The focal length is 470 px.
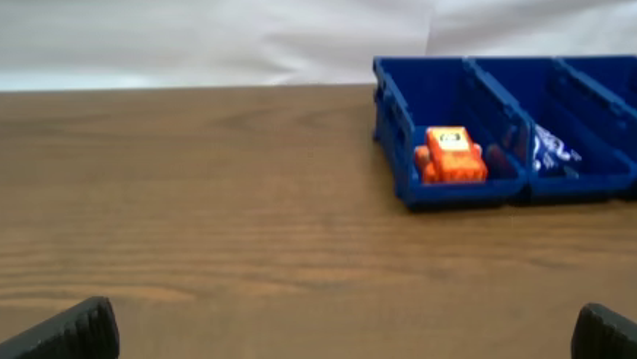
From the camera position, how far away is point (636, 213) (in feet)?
1.309

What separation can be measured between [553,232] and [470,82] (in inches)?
6.47

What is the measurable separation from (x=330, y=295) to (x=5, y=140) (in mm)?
388

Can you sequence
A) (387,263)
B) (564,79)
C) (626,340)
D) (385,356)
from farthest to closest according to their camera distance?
(564,79)
(387,263)
(385,356)
(626,340)

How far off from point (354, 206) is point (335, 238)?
0.045 meters

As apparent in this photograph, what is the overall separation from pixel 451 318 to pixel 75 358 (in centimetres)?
26.0

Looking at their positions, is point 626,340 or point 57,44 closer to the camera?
point 626,340

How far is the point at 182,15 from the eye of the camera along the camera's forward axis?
0.555 meters

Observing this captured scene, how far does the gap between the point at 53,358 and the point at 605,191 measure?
1.407ft

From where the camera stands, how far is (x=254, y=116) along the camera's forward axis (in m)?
0.544

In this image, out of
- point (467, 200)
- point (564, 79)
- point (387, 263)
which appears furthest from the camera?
point (564, 79)

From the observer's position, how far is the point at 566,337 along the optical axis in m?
0.295

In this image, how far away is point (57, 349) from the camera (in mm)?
85

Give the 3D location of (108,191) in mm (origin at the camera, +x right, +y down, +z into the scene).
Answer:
(-184, 10, 422)

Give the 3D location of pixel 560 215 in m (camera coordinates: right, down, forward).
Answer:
(0.207, 0.030, 0.396)

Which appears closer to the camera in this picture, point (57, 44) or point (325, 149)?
point (325, 149)

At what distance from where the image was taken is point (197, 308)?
1.032ft

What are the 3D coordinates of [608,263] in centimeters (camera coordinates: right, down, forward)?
(21.8, 6.3, 34.8)

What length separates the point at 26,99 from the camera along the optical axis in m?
0.571

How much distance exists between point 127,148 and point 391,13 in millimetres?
342

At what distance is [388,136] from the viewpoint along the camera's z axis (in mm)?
432

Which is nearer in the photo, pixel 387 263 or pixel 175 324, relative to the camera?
pixel 175 324

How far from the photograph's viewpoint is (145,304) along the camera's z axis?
1.044ft
